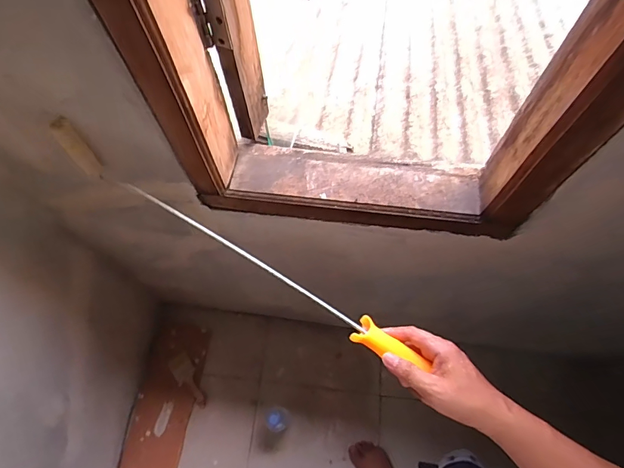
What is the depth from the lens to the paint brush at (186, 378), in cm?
133.6
